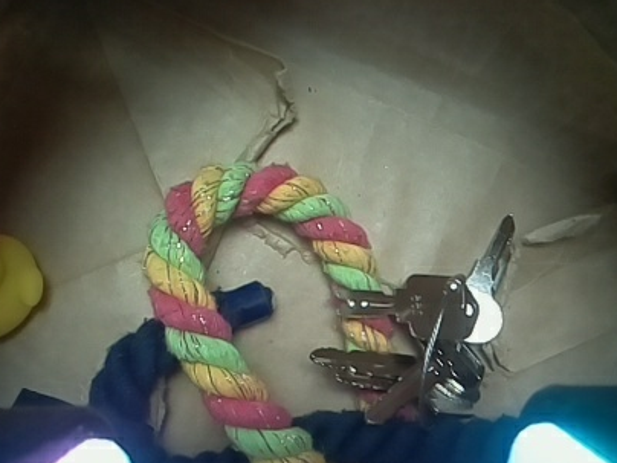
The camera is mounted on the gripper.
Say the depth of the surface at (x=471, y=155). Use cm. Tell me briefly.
The depth at the surface at (x=471, y=155) is 18.6 cm.
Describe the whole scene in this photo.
A thick twisted rope in pink, green and yellow forms a loop on crumpled, torn brown paper, with a bunch of metal keys lying over its right side. A dark blue rope lies near the bottom, and part of a yellow object shows at the left edge. Two bright lights glow in the bottom corners.
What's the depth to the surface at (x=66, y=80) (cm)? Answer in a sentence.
Judging by eye, the surface at (x=66, y=80) is 17.4 cm from the camera.
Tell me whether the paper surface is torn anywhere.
Yes, the paper is torn.
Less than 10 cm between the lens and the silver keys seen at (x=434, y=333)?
Nope
